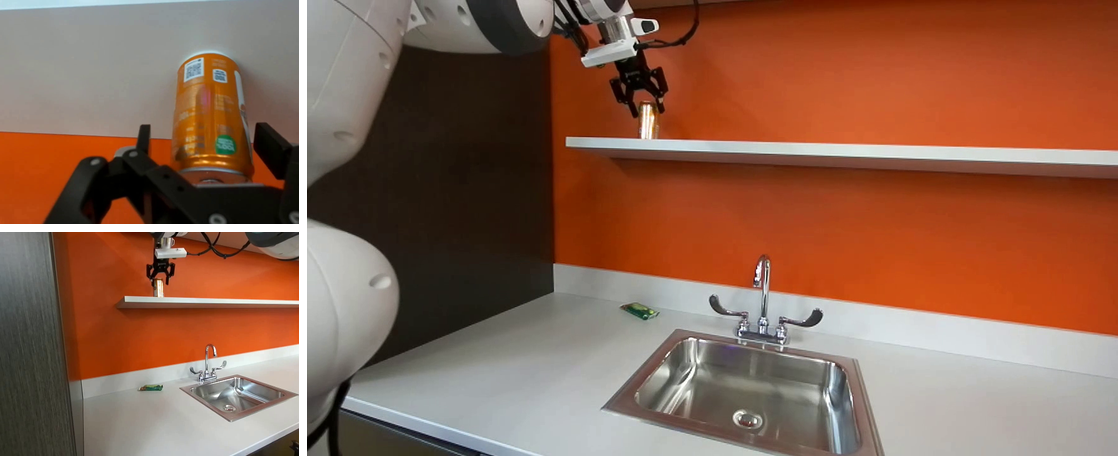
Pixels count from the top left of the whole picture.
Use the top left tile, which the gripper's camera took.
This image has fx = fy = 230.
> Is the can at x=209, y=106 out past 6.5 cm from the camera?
Yes.
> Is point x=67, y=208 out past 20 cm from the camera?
No.
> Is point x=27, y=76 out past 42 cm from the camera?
No.
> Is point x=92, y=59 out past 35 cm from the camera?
No.
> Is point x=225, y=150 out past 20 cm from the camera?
No.
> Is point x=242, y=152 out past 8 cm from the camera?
Yes.
